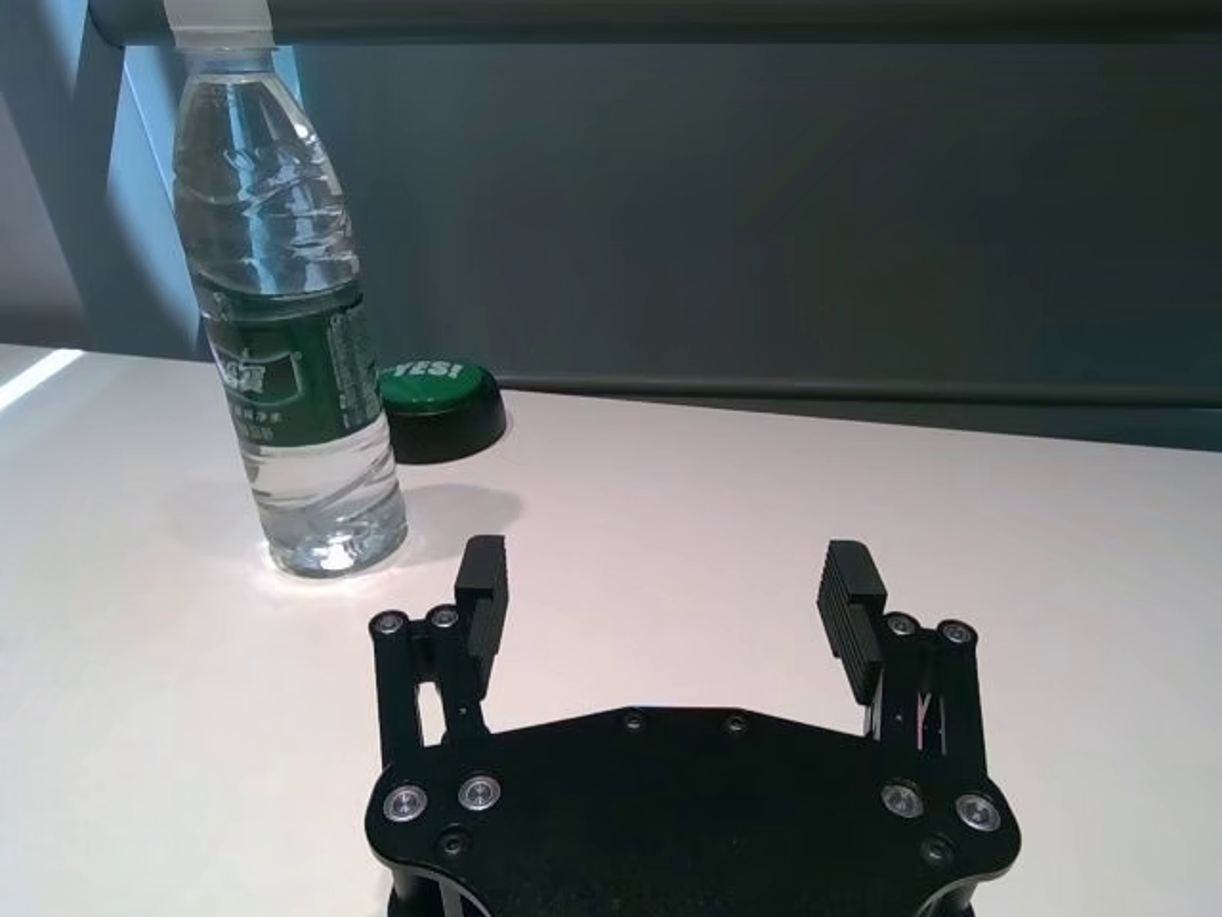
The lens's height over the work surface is 21.0cm.
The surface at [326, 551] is 1.5cm above the work surface.
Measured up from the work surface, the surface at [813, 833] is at 12.2cm.
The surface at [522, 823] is 12.2cm above the work surface.
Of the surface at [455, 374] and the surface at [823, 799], the surface at [823, 799] is higher.
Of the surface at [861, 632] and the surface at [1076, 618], the surface at [861, 632] is higher.
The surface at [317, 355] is 10.4cm above the work surface.
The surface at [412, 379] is 3.6cm above the work surface.
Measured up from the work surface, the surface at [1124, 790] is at 0.0cm.
